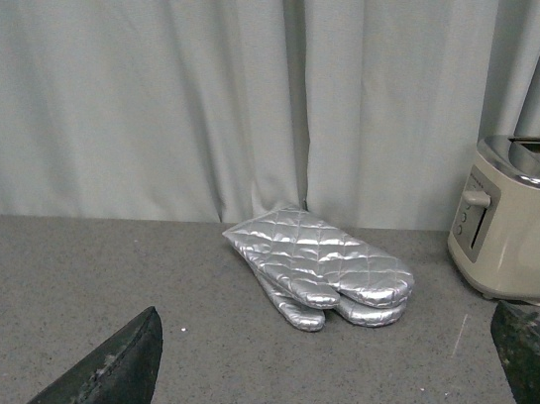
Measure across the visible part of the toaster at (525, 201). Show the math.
Real size ~ 22.3 cm
Opposite edges: (525, 138), (525, 300)
Size in the image = 300 - 138 = 162 px
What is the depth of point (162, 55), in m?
0.548
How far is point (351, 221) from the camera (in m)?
0.685
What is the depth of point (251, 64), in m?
0.541
